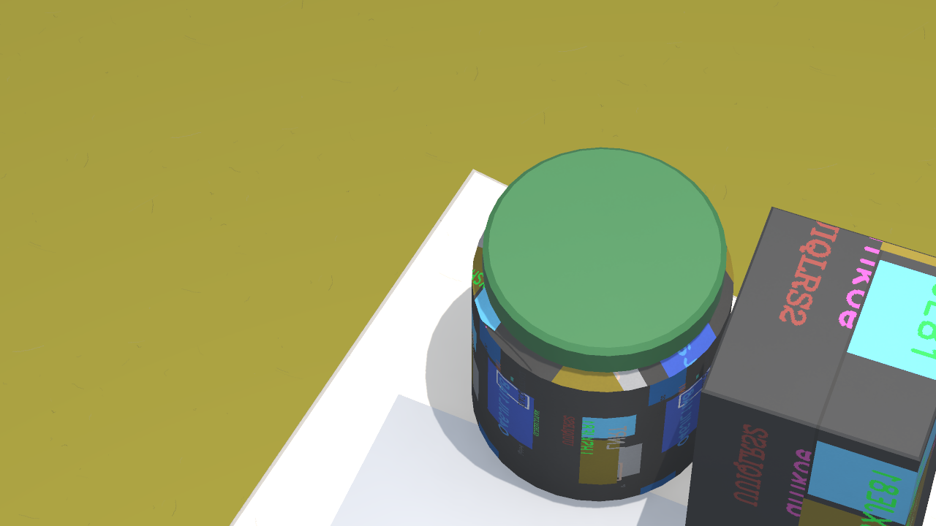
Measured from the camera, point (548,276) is 116.2cm away.
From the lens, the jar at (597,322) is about 115.3cm away.
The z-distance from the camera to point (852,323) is 105.0cm.
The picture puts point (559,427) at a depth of 118.9cm.
